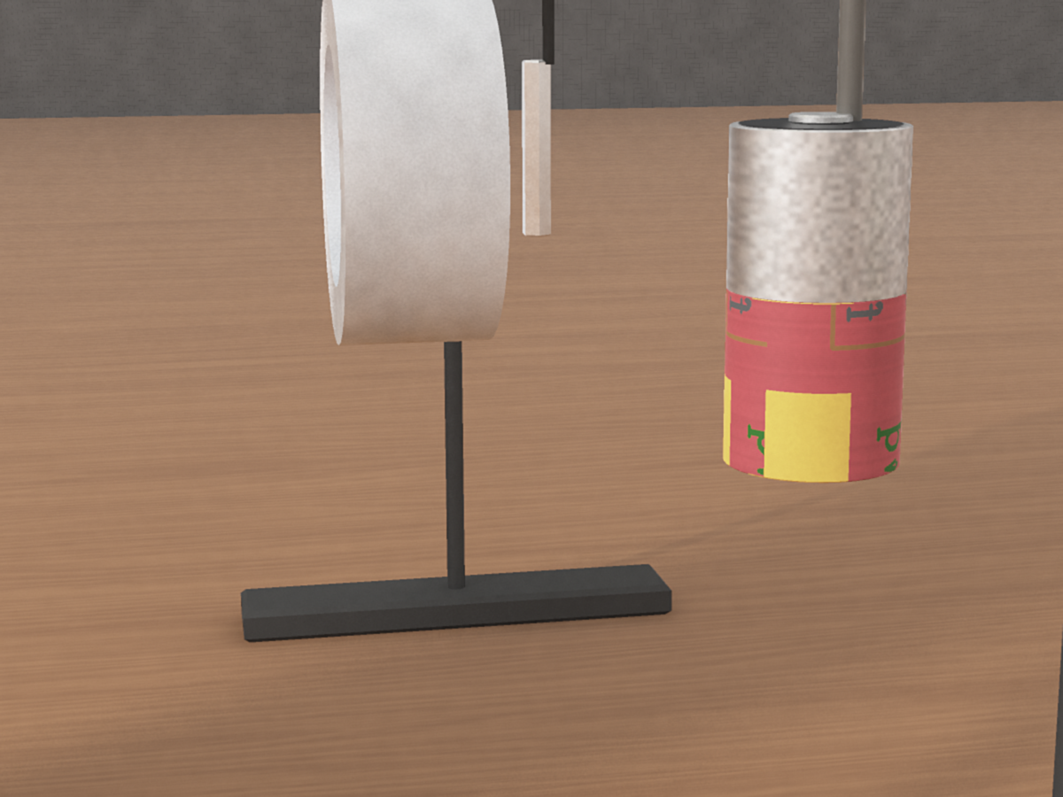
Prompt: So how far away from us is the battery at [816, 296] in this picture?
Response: Somewhere near 0.25 metres.

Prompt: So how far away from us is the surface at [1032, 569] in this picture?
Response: Somewhere near 0.74 metres.

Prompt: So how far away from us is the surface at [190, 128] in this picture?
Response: Somewhere near 3.24 metres.

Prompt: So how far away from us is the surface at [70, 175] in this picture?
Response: Somewhere near 2.40 metres.

